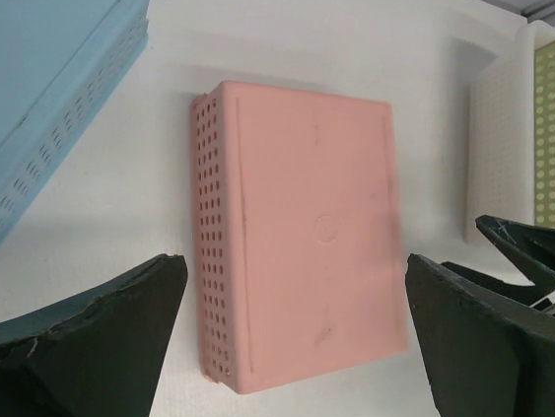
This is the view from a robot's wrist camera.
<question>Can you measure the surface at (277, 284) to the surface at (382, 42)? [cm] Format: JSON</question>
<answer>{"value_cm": 38.9}</answer>
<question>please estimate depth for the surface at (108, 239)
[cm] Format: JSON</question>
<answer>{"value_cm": 35.4}</answer>
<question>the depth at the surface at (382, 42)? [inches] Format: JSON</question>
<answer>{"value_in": 21.0}</answer>
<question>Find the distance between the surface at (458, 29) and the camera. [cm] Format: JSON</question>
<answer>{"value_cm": 61.8}</answer>
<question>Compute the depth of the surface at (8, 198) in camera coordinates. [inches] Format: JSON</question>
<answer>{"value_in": 10.7}</answer>
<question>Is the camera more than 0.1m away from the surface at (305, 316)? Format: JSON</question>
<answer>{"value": true}</answer>
